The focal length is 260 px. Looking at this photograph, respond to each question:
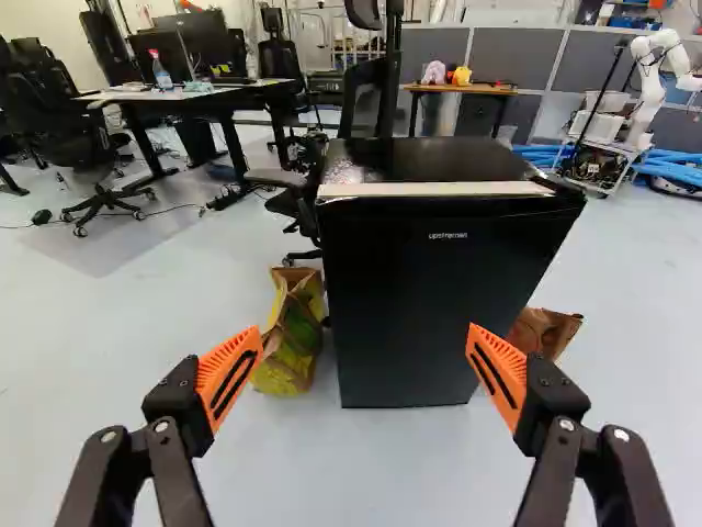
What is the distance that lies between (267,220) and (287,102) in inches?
43.94

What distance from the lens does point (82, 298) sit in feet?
4.498

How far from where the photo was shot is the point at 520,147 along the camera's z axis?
2864 millimetres

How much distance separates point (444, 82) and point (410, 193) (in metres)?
2.896

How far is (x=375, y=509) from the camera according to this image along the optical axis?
0.728 m

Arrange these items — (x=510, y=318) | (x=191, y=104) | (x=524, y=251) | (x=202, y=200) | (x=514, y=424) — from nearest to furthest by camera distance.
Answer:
1. (x=514, y=424)
2. (x=524, y=251)
3. (x=510, y=318)
4. (x=191, y=104)
5. (x=202, y=200)

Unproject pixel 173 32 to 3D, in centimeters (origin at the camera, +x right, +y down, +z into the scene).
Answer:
(-115.2, -148.3, 154.8)

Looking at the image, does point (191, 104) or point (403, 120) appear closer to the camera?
point (191, 104)

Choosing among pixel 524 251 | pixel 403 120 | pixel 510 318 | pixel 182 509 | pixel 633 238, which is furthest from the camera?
pixel 403 120

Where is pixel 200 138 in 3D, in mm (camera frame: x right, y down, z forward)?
(-1835, -1537, 2947)

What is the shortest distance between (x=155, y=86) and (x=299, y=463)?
2439 millimetres

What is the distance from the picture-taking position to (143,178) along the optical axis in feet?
8.635

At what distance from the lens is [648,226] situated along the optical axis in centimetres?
189.3

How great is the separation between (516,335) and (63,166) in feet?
9.937

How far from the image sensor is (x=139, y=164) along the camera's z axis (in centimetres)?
298.0

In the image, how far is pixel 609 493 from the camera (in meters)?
0.092

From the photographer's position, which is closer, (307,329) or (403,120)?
(307,329)

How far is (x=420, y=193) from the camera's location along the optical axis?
0.457m

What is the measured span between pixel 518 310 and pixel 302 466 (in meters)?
0.778

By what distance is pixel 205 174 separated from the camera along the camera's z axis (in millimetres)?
2742

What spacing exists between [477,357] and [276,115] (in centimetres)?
263.7

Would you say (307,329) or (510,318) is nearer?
(510,318)

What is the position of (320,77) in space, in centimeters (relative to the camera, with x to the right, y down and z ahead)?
(-75.4, -362.1, 478.1)
